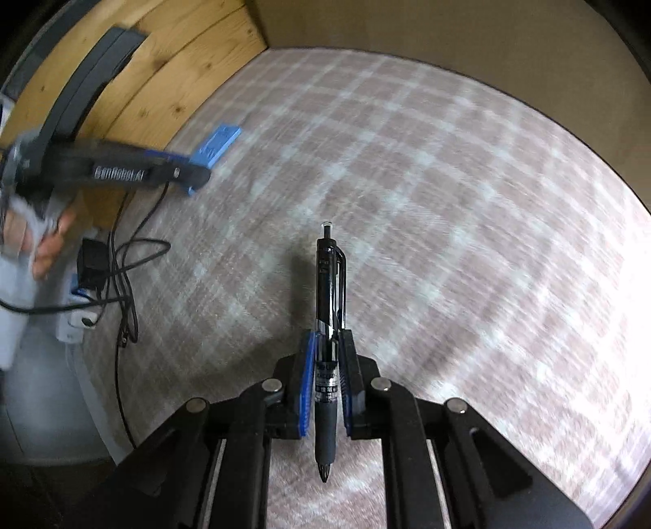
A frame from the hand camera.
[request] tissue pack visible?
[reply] no
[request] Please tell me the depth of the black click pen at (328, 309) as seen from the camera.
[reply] about 0.127 metres
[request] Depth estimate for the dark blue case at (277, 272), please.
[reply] The camera can't see the dark blue case from here.
